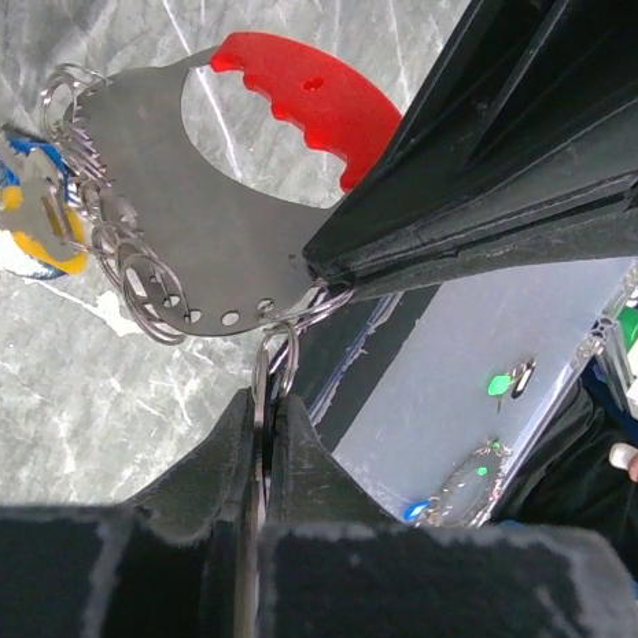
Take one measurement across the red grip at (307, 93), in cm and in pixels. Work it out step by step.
True size ≈ 2.4 cm
Endpoints: (283, 120), (339, 60)
Apparent size = sqrt((339 - 283)^2 + (120 - 60)^2) = 82 px
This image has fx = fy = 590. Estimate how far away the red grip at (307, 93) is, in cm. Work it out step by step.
Depth = focal length * true size / apparent size = 590 * 2.4 / 82 = 17.3 cm
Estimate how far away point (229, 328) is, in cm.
14.0
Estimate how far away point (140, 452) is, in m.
0.352
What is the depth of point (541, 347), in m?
0.693
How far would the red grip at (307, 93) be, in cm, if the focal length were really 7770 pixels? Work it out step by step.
Depth = focal length * true size / apparent size = 7770 * 2.4 / 82 = 227.4 cm
